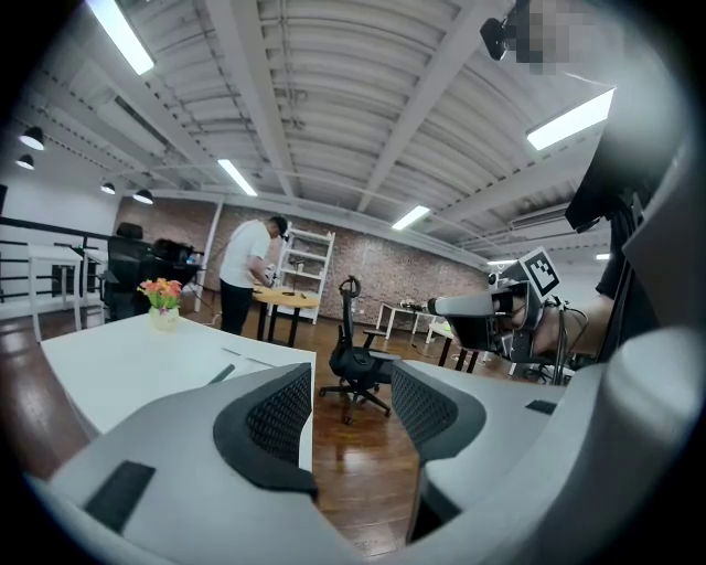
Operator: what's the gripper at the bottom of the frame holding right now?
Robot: nothing
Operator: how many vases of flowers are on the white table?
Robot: just one
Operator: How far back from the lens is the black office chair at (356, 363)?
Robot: 4.5 ft
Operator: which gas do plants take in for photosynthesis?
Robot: carbon dioxide
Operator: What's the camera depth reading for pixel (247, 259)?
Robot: 4.2 ft
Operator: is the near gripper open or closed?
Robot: It's open, with a clear gap between the two fingers.
